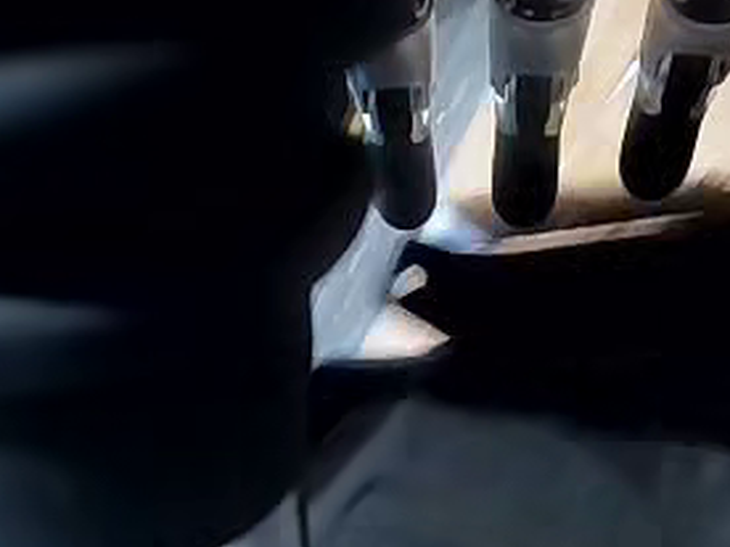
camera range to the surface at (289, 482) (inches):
3.1
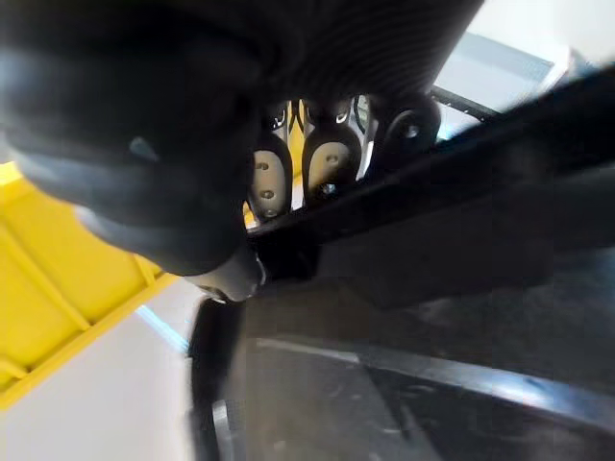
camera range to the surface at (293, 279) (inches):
5.7
